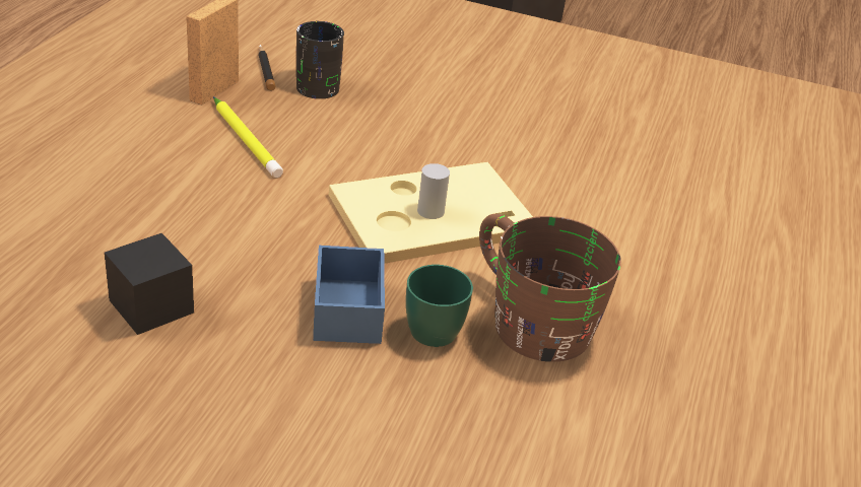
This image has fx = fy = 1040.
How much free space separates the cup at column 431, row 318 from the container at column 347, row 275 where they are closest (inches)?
0.6 inches.
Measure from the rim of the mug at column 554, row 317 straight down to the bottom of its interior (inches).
2.7 inches.
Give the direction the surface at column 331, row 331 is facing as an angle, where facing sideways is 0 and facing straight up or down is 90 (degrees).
0°.
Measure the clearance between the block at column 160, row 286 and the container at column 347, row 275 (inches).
3.4 inches.
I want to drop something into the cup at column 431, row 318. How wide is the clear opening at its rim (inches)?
1.8 inches.
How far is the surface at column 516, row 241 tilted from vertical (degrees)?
4°.
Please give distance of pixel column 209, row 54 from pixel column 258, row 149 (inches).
4.8 inches.
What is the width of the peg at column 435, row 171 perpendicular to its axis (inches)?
0.9 inches.
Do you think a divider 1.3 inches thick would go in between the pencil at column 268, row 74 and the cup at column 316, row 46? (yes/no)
No.
